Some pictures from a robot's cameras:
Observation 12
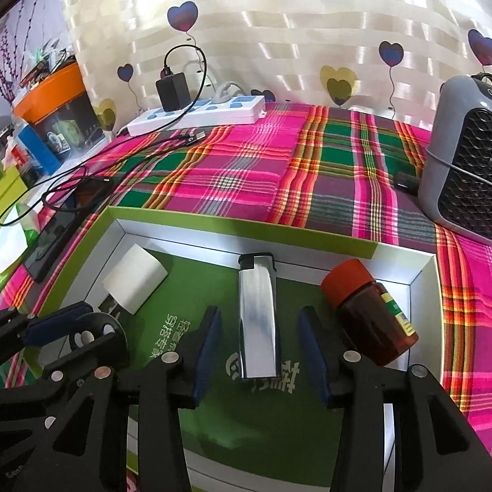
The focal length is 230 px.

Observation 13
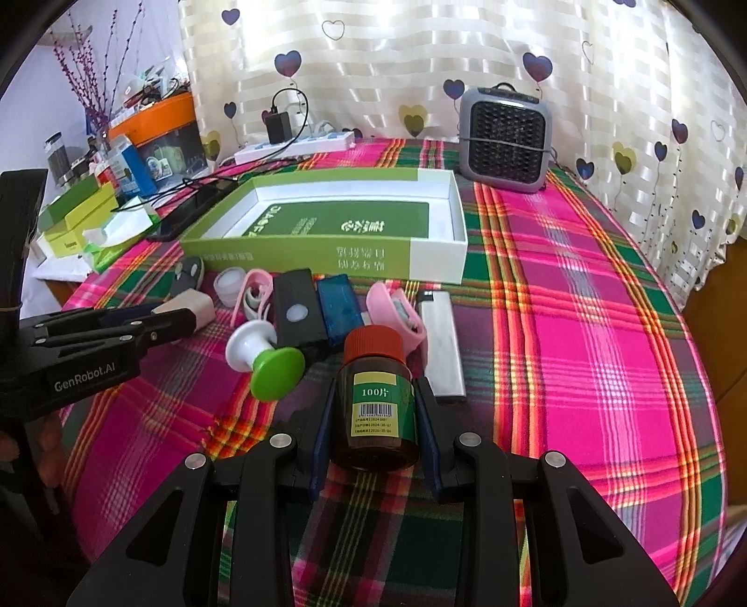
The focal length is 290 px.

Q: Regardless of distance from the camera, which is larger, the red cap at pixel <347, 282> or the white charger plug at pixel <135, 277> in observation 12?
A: the white charger plug
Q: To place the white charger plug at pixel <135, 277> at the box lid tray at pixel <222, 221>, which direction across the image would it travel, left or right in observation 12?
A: right
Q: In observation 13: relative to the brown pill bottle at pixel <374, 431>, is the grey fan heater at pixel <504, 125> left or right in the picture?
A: right
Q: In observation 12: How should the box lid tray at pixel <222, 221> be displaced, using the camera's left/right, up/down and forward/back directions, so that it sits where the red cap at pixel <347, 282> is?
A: 66 millimeters right, then 34 millimeters down, then 27 millimeters back
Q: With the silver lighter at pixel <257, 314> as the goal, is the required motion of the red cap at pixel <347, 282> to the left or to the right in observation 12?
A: left
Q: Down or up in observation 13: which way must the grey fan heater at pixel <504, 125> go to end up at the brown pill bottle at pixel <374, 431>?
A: down
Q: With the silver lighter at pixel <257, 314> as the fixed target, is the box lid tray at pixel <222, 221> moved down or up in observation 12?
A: down
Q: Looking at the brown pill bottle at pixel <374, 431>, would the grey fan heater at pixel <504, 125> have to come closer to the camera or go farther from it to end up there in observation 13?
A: closer
